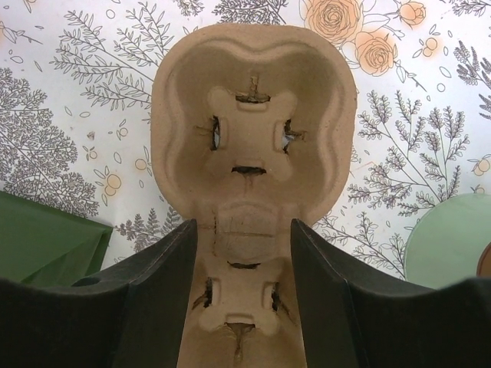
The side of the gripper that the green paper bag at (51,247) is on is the left.
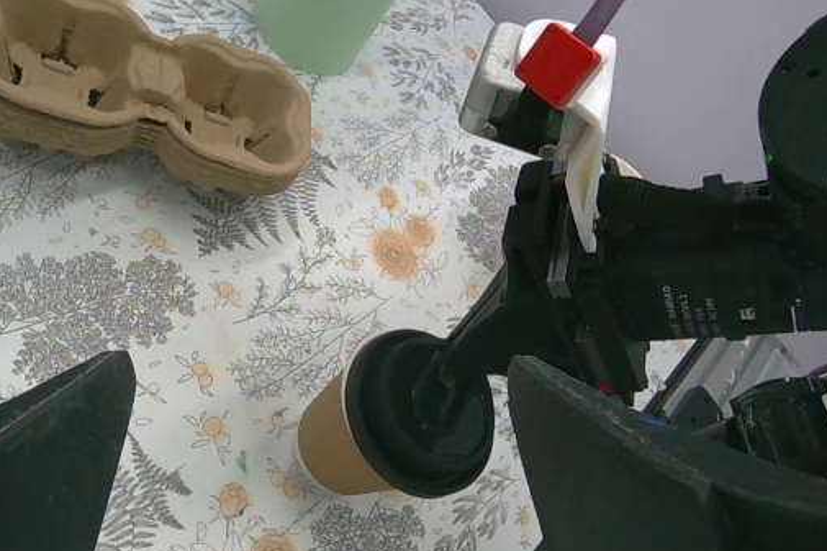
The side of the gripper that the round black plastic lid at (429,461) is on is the right.
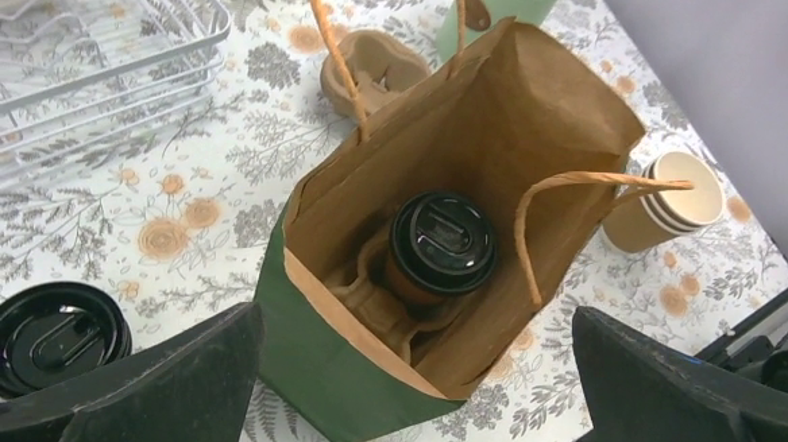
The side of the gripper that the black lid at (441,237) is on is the right.
